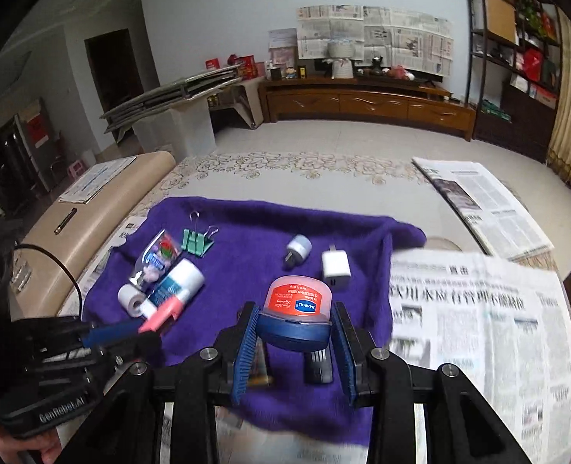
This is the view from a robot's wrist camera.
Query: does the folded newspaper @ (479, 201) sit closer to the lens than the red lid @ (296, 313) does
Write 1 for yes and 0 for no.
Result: 0
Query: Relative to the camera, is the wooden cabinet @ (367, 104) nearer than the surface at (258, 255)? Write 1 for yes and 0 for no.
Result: 0
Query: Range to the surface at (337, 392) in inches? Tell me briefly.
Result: 5.9 in.
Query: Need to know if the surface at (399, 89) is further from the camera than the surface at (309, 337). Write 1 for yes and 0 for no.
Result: 1
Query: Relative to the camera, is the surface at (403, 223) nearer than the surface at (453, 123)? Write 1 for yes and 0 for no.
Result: 1
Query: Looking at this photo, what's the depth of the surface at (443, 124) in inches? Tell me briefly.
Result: Roughly 57.5 in from the viewpoint.
